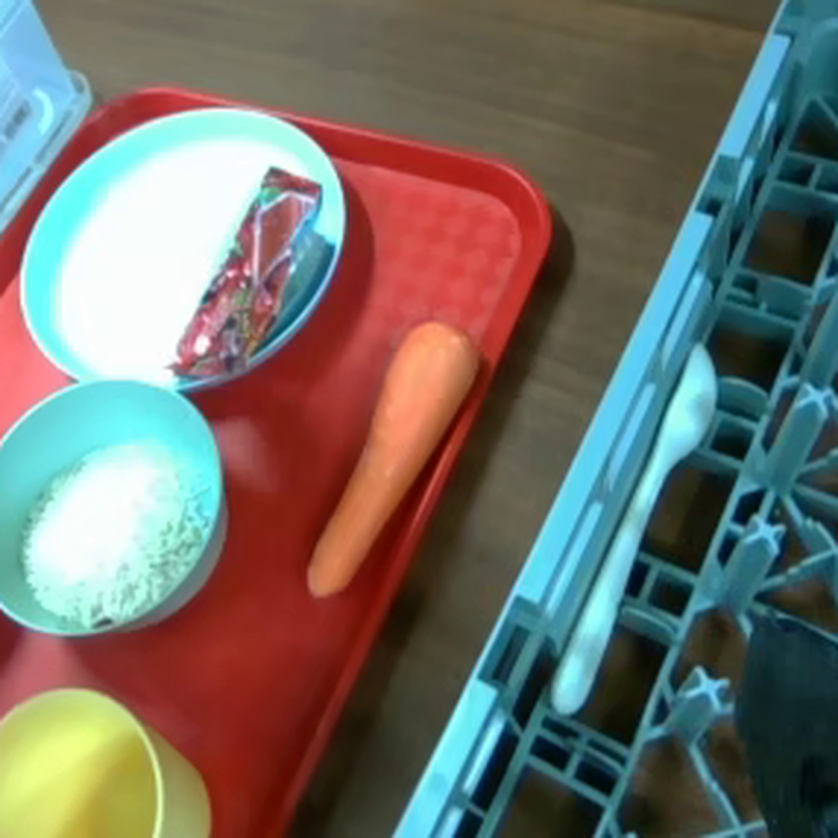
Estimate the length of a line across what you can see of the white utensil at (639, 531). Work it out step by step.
Physical span: about 14.8 cm
Endpoints: (563, 714), (710, 363)
Apparent span = sqrt((710 - 563)^2 + (714 - 363)^2) = 381 px
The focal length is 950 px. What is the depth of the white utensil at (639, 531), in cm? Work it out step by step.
Distance = focal length * physical span / apparent span = 950 * 14.8 / 381 = 36.9 cm
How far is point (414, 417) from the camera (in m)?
0.41
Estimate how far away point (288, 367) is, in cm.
47.8
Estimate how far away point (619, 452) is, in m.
0.34
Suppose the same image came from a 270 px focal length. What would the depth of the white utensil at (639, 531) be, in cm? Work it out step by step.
Distance = focal length * physical span / apparent span = 270 * 14.8 / 381 = 10.5 cm
